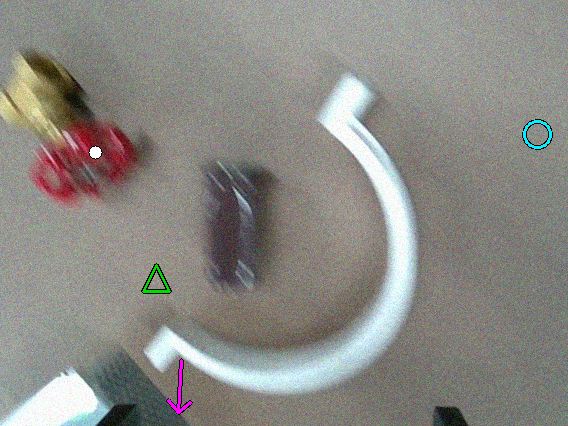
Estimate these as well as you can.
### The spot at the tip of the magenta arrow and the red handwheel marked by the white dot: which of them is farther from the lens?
Comparing the red handwheel marked by the white dot and the spot at the tip of the magenta arrow, the more distant object is the spot at the tip of the magenta arrow.

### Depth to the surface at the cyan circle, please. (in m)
The surface at the cyan circle sits 0.224 m from the camera.

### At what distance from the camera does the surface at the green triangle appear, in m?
The camera sees the surface at the green triangle at a depth of 0.304 m.

